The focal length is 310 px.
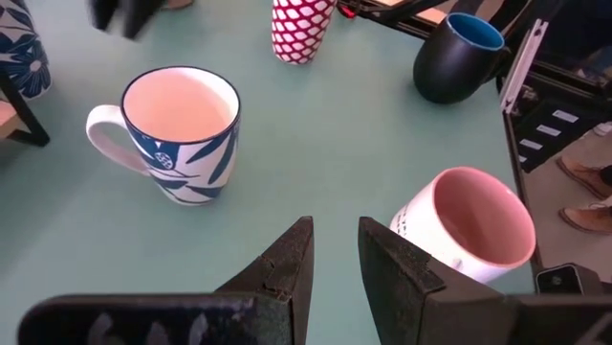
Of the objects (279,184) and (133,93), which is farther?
(279,184)

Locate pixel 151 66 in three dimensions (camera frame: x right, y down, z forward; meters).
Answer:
(-0.197, -0.137, 0.386)

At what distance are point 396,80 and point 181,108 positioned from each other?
356mm

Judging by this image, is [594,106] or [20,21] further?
[594,106]

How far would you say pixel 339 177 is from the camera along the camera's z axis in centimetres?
35.7

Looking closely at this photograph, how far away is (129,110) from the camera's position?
0.219 metres

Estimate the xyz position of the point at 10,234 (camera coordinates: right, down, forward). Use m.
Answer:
(-0.241, 0.047, 0.249)

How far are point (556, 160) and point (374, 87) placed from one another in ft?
6.342

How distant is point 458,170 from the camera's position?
28.2 cm

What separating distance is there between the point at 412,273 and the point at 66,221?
11.97 inches

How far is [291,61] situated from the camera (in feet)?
1.478

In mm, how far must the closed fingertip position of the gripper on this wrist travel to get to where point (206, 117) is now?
181

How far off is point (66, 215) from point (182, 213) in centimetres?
9.5

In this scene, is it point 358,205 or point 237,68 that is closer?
point 358,205

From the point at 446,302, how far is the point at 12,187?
0.356 m

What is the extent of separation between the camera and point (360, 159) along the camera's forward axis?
0.379 meters

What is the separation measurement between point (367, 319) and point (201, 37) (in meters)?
0.418

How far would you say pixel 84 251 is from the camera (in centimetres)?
25.4

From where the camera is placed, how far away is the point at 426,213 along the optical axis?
26.0cm

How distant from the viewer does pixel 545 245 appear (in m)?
1.447

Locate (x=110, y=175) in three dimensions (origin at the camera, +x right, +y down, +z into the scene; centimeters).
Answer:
(-19.0, 0.0, 29.5)

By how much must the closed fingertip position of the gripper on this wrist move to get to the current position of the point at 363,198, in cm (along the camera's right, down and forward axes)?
(5.2, 0.7, 23.8)

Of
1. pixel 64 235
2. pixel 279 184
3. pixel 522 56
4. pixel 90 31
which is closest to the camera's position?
pixel 64 235

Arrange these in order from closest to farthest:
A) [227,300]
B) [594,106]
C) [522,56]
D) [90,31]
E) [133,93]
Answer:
1. [227,300]
2. [133,93]
3. [90,31]
4. [522,56]
5. [594,106]

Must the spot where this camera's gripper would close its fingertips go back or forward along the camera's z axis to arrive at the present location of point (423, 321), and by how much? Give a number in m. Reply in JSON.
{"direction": "back", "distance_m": 0.048}

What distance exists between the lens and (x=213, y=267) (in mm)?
271

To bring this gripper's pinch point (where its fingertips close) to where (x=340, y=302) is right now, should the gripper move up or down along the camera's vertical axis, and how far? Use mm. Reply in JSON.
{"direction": "down", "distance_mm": 95}
